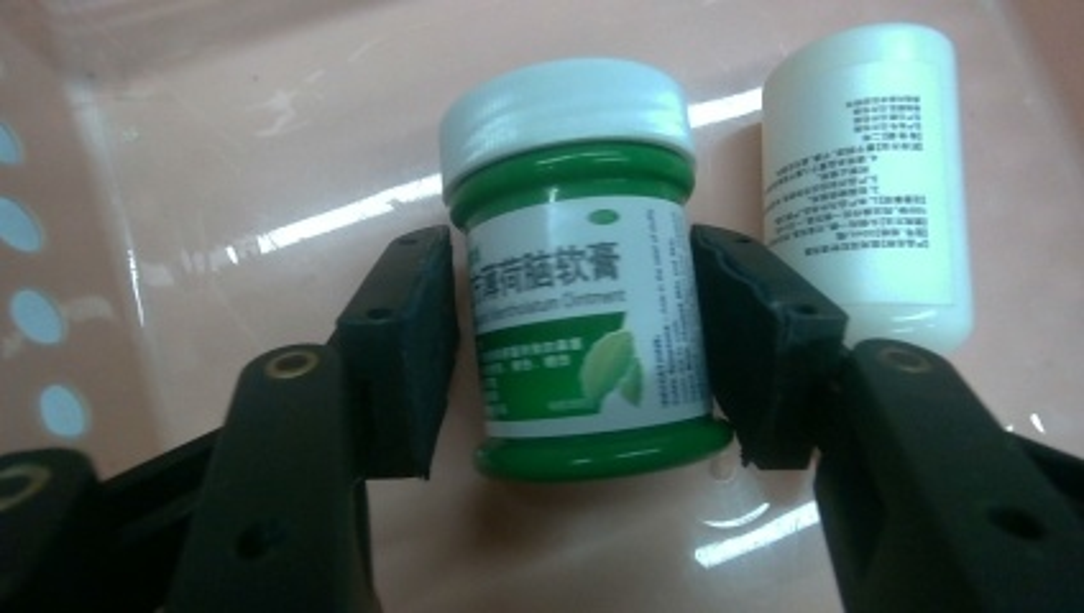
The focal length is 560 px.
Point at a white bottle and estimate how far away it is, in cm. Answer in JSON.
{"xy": [867, 180], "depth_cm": 8.7}
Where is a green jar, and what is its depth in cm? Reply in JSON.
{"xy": [581, 256], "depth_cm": 7.7}
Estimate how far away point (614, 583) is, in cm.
10.4
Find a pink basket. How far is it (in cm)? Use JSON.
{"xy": [193, 154], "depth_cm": 11.0}
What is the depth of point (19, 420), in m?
0.077
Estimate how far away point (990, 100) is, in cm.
12.0
